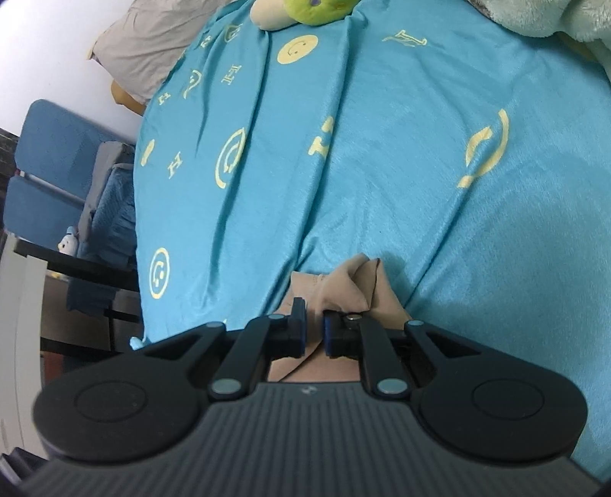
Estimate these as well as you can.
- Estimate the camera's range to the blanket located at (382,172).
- approximately 7.9 inches
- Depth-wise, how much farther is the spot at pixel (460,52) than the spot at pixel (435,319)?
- approximately 2.3 inches
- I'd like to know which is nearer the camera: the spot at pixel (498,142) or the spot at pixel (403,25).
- the spot at pixel (498,142)
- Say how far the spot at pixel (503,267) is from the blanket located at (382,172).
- approximately 4.3 inches
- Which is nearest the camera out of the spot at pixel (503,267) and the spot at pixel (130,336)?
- the spot at pixel (503,267)
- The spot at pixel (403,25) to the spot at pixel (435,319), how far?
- approximately 12.9 inches
